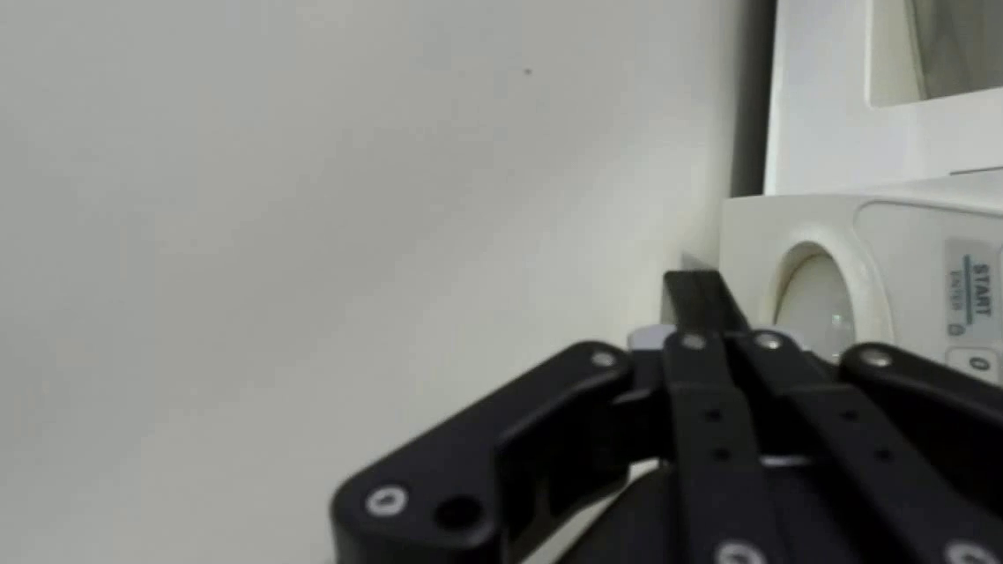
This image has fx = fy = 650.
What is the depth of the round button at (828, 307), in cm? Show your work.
Actual size: about 1.9 cm
Opposite edges: (785, 289), (852, 318)
Apparent size = sqrt((852 - 785)^2 + (318 - 289)^2) = 73 px
Distance from the camera = focal length * actual size / apparent size = 650 * 1.9 / 73 = 16.9 cm
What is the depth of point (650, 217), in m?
0.19
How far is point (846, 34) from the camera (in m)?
0.22
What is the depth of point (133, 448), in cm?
8.4
